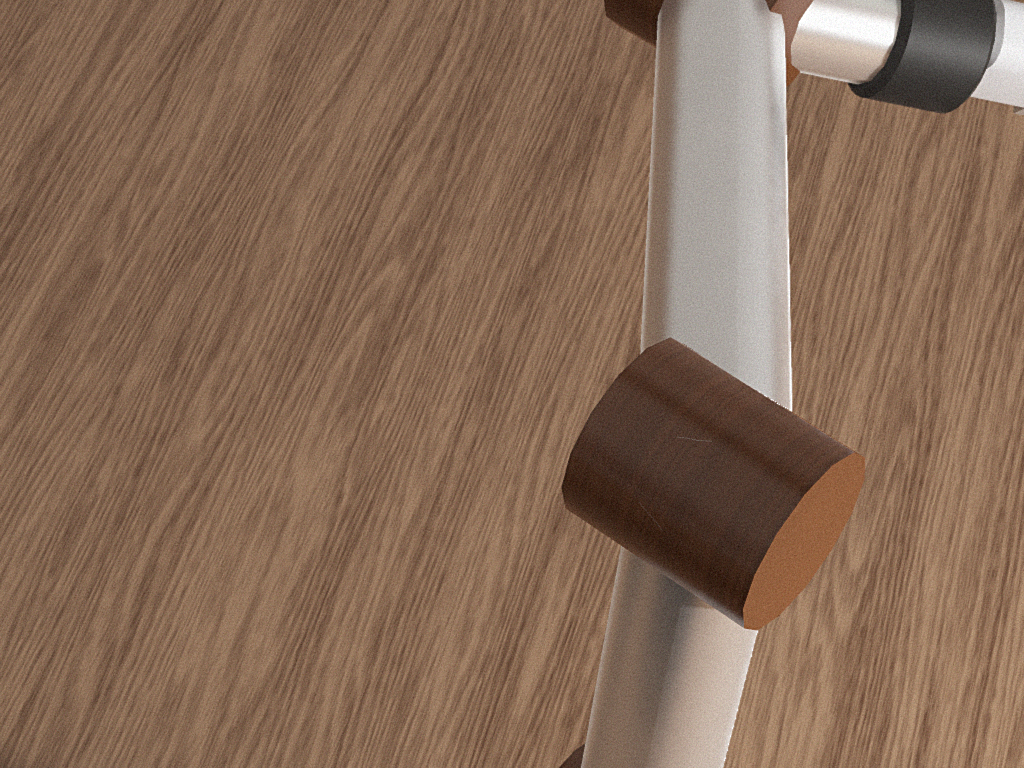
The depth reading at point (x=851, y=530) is 1.33 m.
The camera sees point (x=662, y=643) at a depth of 0.85 m.
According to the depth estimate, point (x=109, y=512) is 1.31 m from the camera.
